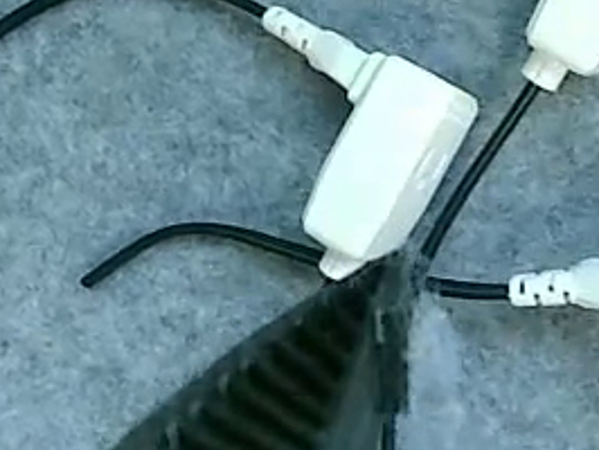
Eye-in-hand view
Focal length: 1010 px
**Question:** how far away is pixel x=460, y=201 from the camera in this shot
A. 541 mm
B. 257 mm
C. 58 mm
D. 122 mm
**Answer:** B

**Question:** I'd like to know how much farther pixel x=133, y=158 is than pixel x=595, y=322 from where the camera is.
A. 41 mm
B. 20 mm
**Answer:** A

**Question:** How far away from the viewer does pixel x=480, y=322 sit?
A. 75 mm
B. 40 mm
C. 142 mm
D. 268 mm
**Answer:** D

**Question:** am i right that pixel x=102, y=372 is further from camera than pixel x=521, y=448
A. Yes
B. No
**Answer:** A

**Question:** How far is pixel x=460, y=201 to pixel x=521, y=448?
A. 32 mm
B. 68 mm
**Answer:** B

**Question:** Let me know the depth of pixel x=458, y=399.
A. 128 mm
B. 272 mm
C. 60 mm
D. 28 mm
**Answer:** B

